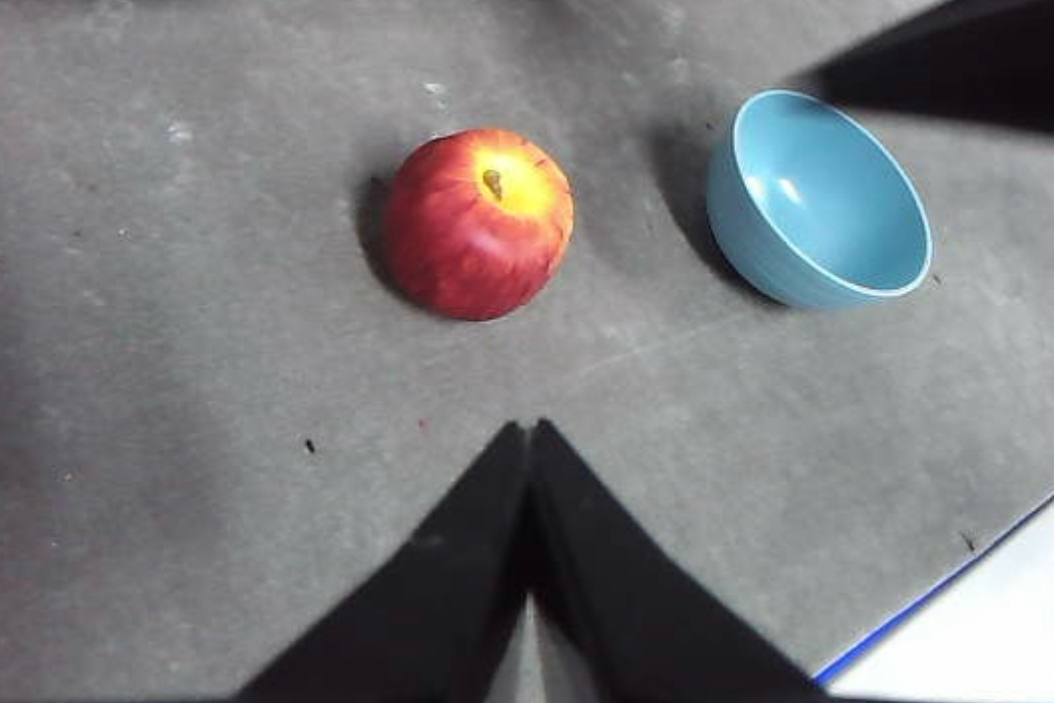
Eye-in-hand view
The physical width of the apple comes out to 7.6 cm.
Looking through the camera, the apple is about 33.5 cm away.
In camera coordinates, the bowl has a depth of 50.6 cm.
